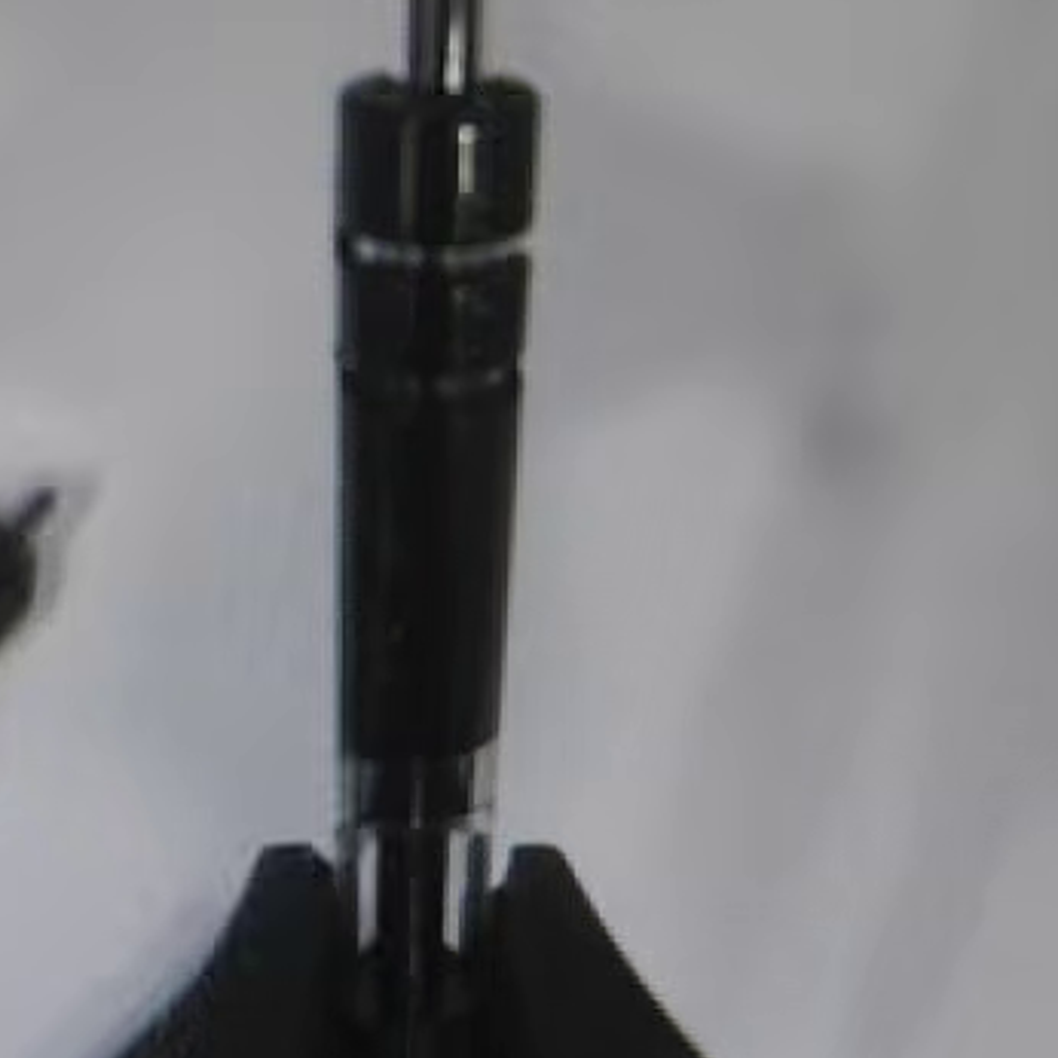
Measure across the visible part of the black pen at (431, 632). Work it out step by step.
Physical size: about 1.1 cm
Edges: (337, 632), (506, 632)
Size in pixels = 506 - 337 = 169 px
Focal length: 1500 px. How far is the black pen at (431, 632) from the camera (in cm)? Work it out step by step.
Depth = focal length * physical size / size in pixels = 1500 * 1.1 / 169 = 9.8 cm
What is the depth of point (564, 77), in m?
0.216
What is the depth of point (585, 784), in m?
0.226
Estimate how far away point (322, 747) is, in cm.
22.7
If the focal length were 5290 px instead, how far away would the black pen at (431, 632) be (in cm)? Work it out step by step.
Depth = focal length * physical size / size in pixels = 5290 * 1.1 / 169 = 34.4 cm
